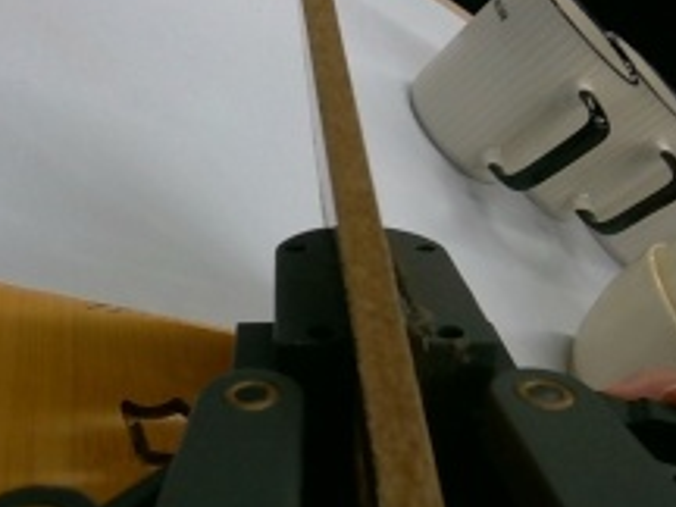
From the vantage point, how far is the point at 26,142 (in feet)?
0.62

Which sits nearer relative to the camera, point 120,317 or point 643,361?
point 120,317

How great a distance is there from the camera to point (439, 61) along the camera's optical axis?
393 millimetres

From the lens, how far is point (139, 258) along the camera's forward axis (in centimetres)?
19.6

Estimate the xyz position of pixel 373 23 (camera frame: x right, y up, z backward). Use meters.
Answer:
(0.023, 0.151, -0.443)

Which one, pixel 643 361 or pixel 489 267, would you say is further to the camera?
pixel 489 267

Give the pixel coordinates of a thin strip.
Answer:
[358,223]

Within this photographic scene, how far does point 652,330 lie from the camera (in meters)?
0.29

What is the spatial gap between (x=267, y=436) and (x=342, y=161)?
3.6 cm

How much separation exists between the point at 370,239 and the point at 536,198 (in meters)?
0.39

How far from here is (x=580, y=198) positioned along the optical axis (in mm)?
434

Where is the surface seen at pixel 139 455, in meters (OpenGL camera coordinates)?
(-0.045, -0.045, -0.150)

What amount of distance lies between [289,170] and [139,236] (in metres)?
0.09

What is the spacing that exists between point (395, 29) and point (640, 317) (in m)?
0.27

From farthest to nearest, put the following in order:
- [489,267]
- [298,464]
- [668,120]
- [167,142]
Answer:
1. [668,120]
2. [489,267]
3. [167,142]
4. [298,464]

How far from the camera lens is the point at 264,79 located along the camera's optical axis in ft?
1.00

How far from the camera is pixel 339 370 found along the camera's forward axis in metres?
0.08

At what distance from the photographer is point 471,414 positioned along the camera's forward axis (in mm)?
77
